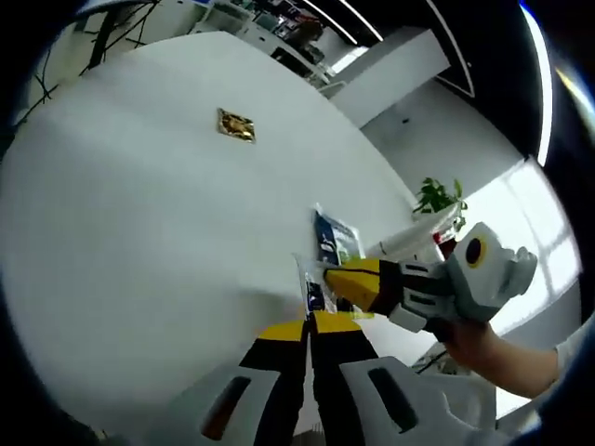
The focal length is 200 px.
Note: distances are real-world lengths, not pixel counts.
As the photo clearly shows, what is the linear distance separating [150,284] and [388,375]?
146 mm

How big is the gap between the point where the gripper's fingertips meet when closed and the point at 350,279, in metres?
0.052

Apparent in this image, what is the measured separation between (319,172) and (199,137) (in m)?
0.229

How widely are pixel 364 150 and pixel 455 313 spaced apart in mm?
850

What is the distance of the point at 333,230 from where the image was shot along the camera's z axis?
0.950 feet

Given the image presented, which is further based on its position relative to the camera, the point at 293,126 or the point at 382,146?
the point at 382,146

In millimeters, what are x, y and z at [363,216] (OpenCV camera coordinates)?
(135, -12, 414)

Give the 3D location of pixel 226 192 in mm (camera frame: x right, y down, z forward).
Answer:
(-78, -31, 191)

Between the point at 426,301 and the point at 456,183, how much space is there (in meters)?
1.107

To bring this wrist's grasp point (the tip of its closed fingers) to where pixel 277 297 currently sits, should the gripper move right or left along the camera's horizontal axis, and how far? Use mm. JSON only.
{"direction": "left", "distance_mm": 20}

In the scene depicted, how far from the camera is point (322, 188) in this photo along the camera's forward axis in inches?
13.38

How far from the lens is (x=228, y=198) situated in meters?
0.190

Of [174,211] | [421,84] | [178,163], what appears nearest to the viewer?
[174,211]

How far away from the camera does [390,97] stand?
229.2 cm

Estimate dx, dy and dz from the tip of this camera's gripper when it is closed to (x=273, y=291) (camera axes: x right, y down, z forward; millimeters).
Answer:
(-24, 14, 51)

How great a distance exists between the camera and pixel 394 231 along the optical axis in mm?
544

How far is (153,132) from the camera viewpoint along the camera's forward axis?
15.1 cm

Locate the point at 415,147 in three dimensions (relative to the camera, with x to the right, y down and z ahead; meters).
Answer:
(1.802, -1.197, 2.590)

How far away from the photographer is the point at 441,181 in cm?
218.6

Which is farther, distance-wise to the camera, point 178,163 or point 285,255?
point 285,255

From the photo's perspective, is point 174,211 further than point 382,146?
No

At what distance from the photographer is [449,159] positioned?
212.3 cm

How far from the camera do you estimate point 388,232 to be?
1.610 ft

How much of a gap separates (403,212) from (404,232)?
58.6 cm

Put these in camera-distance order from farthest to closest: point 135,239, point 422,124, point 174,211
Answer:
point 422,124 → point 174,211 → point 135,239

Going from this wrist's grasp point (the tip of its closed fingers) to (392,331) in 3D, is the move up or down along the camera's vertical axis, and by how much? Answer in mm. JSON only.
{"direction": "down", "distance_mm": 145}

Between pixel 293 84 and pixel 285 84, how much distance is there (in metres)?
0.095
